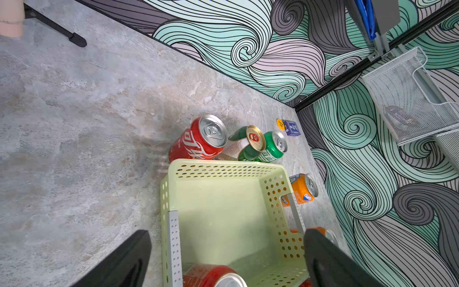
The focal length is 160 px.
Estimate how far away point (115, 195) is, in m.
0.237
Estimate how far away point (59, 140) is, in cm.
22.3
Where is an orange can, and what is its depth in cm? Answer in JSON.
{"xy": [303, 182], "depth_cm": 37.2}
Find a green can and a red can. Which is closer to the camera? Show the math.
Green can: pixel (275, 151), depth: about 35.7 cm
Red can: pixel (203, 140), depth: about 23.6 cm
Compare the depths: 23.6 < 35.7
Closer to the camera: red can
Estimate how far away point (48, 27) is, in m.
0.269
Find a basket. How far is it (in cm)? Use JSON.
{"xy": [220, 197], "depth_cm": 34.4}
